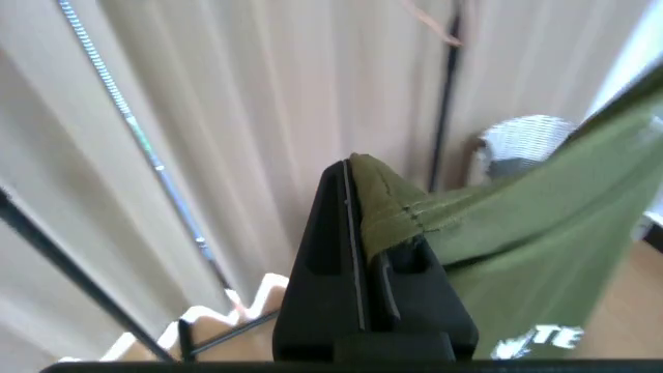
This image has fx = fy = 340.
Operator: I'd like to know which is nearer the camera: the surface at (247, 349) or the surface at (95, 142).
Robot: the surface at (95, 142)
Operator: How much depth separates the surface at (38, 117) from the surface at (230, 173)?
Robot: 8.9in
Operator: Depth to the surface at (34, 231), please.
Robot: 19.1in
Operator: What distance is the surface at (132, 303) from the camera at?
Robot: 36.5in
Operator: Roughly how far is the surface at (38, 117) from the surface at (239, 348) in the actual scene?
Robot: 31.3in
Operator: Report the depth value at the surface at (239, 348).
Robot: 40.3in
